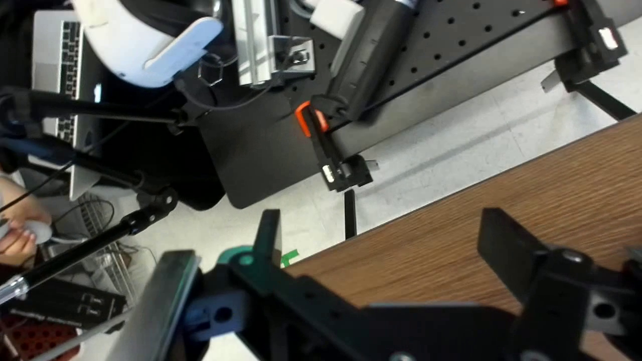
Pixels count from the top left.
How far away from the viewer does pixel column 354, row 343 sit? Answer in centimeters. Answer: It's roughly 7.3 cm from the lens.
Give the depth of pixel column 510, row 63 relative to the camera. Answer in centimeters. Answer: Approximately 37.1 cm.
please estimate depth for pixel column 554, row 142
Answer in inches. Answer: That's 40.9 in.
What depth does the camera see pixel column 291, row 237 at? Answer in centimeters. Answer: It's 135.3 cm away.
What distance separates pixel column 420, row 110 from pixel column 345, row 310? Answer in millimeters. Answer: approx 356 mm
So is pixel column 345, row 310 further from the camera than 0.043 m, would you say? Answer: yes
